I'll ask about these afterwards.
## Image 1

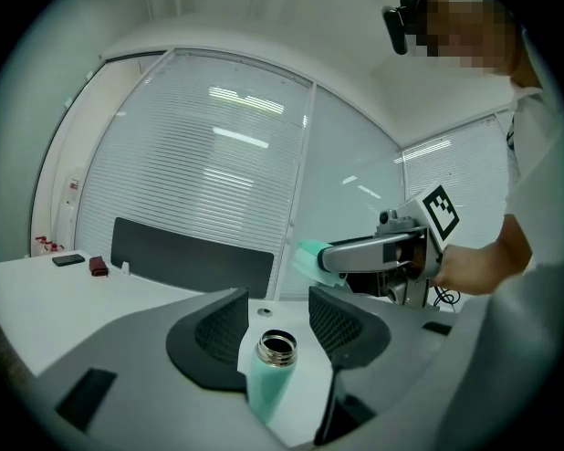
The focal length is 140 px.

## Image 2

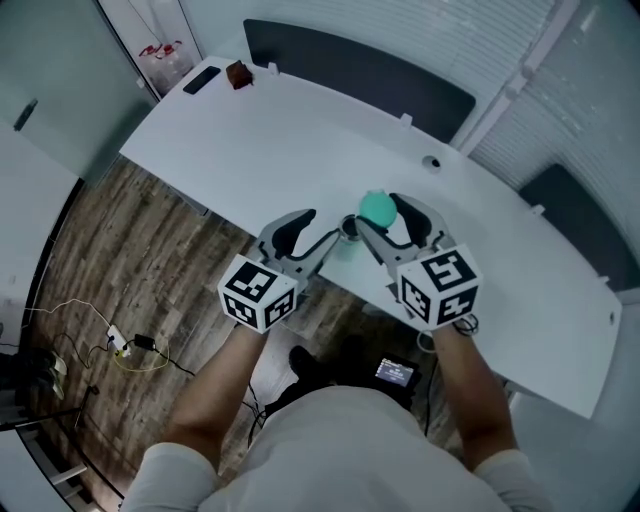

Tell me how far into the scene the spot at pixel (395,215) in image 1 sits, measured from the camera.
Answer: 6.4 in
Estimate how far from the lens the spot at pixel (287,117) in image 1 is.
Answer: 29.8 in
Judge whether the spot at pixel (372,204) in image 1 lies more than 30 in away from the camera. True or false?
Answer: True
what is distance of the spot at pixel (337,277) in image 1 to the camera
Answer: 5.4 in
